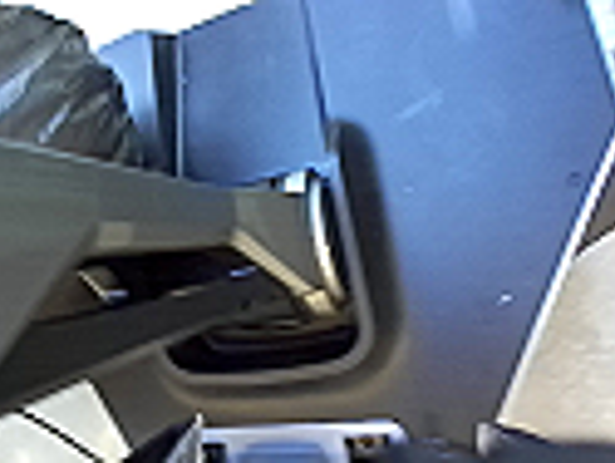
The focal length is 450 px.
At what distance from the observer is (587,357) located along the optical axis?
0.61 meters

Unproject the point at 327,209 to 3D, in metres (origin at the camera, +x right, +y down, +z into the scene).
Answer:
(0.015, -0.017, 0.352)

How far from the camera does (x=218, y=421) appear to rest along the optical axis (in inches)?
17.04

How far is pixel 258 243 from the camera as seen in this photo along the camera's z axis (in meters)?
0.27

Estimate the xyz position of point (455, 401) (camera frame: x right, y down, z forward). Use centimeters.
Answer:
(11.8, 13.7, 36.9)

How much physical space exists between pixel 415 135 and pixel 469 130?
44mm

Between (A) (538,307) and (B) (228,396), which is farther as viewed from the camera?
(B) (228,396)

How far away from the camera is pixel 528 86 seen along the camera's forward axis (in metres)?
0.39

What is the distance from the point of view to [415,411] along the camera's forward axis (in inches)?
14.76

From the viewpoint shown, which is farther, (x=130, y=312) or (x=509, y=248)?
(x=509, y=248)

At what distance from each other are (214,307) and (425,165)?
243 mm

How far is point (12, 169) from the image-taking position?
12.0 centimetres

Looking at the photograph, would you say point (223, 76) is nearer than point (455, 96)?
No

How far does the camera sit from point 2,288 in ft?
0.37

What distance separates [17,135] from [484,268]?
0.37 meters

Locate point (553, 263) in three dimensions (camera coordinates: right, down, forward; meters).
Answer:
(0.191, 0.025, 0.362)

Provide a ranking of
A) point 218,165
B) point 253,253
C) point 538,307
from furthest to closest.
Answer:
point 218,165 > point 538,307 > point 253,253

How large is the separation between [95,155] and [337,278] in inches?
8.42

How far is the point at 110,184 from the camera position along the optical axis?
0.16m

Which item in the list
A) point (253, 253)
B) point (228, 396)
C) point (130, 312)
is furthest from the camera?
point (228, 396)

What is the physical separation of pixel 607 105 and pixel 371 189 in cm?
19.1

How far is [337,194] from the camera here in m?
0.37

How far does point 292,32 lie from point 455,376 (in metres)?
0.38
